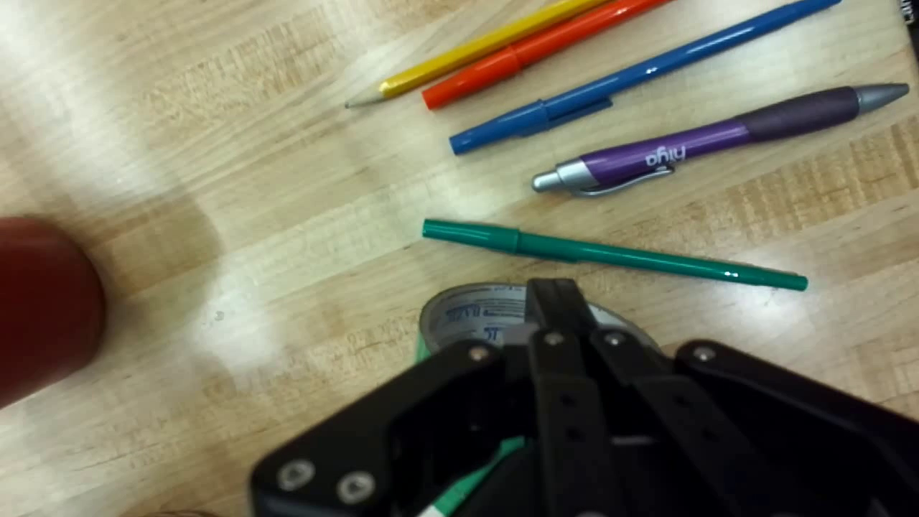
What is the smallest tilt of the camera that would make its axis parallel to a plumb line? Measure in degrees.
10
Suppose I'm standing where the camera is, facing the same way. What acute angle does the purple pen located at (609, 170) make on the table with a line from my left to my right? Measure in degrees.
15
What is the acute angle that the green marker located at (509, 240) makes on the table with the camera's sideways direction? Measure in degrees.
9
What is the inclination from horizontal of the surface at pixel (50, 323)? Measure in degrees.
87
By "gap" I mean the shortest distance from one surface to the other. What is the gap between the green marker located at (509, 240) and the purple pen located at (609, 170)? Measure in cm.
1.7
